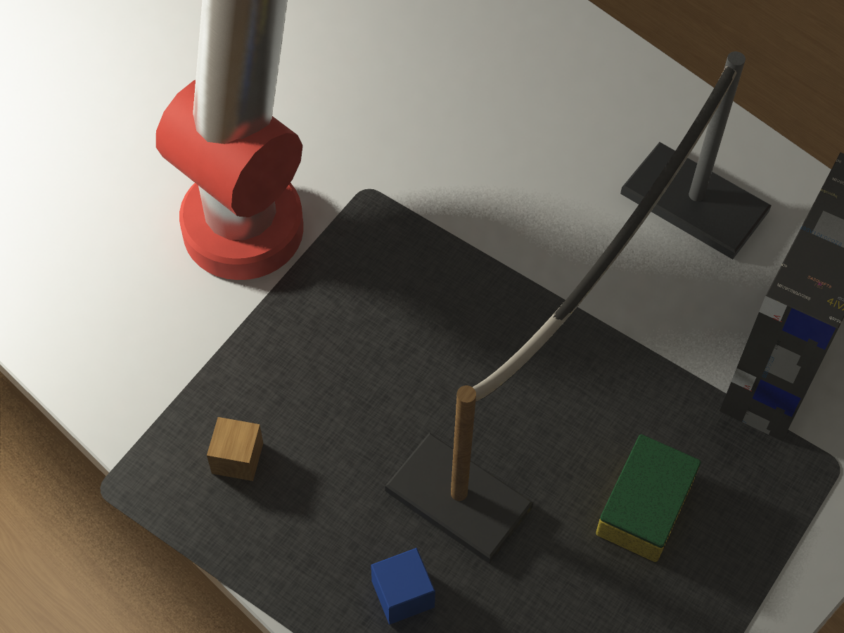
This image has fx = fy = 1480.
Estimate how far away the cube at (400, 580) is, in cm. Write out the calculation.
Real size ≈ 5.2 cm
Edges: (391, 557), (414, 614)
Size in pixels = √((414 - 391)² + (614 - 557)²) = 61 px
Distance = focal length × real size / size in pixels = 1480 × 5.2 / 61 = 126.2 cm
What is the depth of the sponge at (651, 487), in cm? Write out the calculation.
Real size ≈ 9.5 cm
Edges: (624, 548), (670, 447)
Size in pixels = √((670 - 624)² + (548 - 447)²) = 111 px
Distance = focal length × real size / size in pixels = 1480 × 9.5 / 111 = 126.7 cm
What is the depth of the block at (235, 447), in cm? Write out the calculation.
Real size ≈ 4.9 cm
Edges: (230, 476), (240, 420)
Size in pixels = √((240 - 230)² + (476 - 420)²) = 57 px
Distance = focal length × real size / size in pixels = 1480 × 4.9 / 57 = 127.2 cm
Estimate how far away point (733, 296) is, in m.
1.39
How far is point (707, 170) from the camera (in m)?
1.38
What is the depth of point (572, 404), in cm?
132.8
